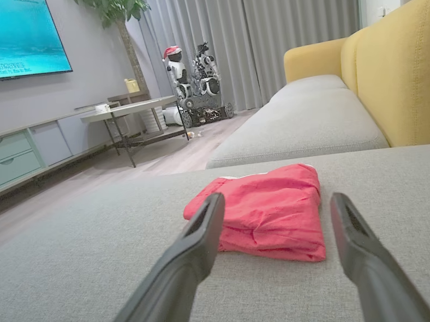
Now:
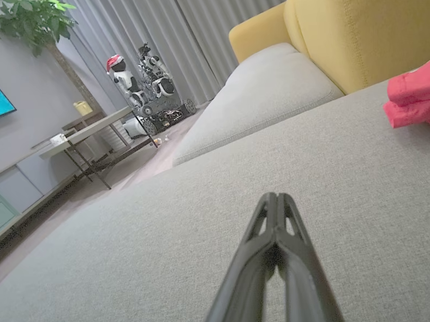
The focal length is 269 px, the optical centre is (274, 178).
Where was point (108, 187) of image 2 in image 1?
[133, 165]
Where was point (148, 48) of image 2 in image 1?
[206, 47]
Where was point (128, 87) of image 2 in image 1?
[178, 77]
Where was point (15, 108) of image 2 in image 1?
[71, 69]
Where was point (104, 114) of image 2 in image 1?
[149, 97]
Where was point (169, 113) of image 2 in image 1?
[208, 111]
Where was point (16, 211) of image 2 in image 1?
[43, 163]
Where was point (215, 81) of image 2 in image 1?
[259, 94]
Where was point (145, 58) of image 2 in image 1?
[201, 55]
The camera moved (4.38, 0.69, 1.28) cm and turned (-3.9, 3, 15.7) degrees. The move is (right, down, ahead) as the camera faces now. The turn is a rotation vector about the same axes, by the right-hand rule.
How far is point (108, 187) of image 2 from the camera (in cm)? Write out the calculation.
Match in image 1: (133, 165)
Lens distortion: small
Corrected for the turn = (133, 165) rotated by (3.9, -3, -15.7) degrees = (114, 188)
Shift in x = 114 − 108 = 6 px, too small to triangulate
Depth by eye ≈ 212.6 cm
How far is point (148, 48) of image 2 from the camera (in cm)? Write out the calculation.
Match in image 1: (206, 47)
Lens distortion: small
Corrected for the turn = (206, 47) rotated by (3.9, -3, -15.7) degrees = (151, 48)
Shift in x = 151 − 148 = 3 px, too small to triangulate
Depth by eye ≈ 329.6 cm
